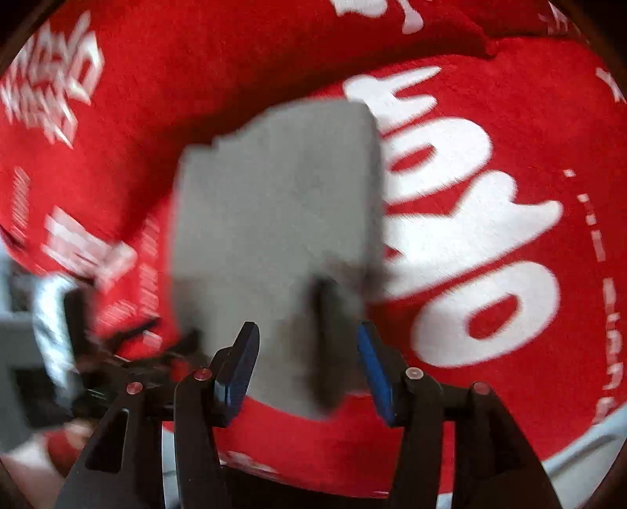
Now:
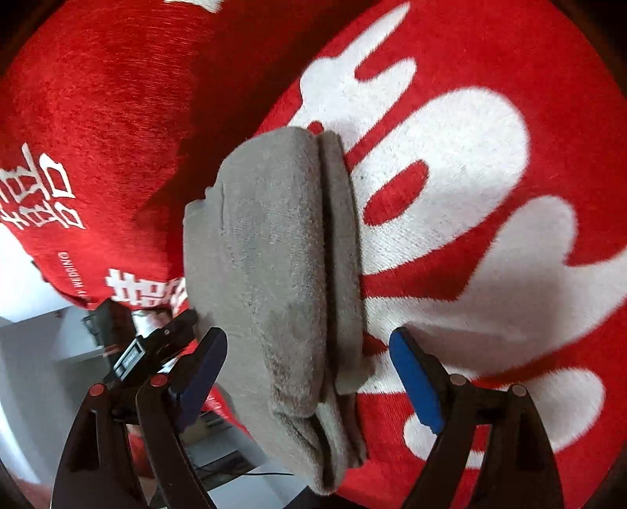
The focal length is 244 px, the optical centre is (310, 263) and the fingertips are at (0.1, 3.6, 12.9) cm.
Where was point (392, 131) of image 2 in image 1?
[414, 128]
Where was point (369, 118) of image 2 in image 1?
[400, 119]
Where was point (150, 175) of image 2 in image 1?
[187, 100]
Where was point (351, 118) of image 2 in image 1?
[388, 116]
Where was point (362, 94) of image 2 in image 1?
[397, 105]
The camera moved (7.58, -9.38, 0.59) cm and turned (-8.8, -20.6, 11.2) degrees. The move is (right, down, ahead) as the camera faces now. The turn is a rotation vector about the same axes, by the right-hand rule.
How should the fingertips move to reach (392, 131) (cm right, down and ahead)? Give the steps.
Same point in image 1: (414, 128)
Lens distortion: too large to triangulate
Estimated depth ≈ 11.1 cm
Right of the camera ≈ 4.4 cm
Down from the camera ≈ -7.1 cm
From the fingertips = (right, down, depth) - fingertips = (4.4, -7.1, 11.1) - (0.1, 3.6, 12.9) = (4.3, -10.7, -1.8) cm
Between the fingers? no
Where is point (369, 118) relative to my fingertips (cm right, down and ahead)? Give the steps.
Same point in image 1: (400, 119)
Lens distortion: too large to triangulate
Estimated depth ≈ 12.1 cm
Right of the camera ≈ 3.4 cm
Down from the camera ≈ -8.6 cm
From the fingertips = (right, down, depth) - fingertips = (3.4, -8.6, 12.1) - (0.1, 3.6, 12.9) = (3.3, -12.2, -0.8) cm
Between the fingers? no
